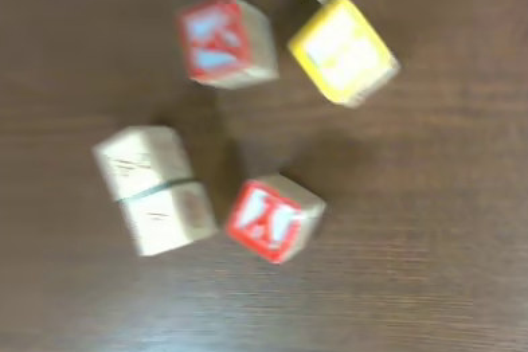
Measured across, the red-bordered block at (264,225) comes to 3.2 cm.
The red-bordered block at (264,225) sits 20.2 cm from the camera.
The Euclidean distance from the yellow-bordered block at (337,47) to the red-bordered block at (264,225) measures 8.3 cm.
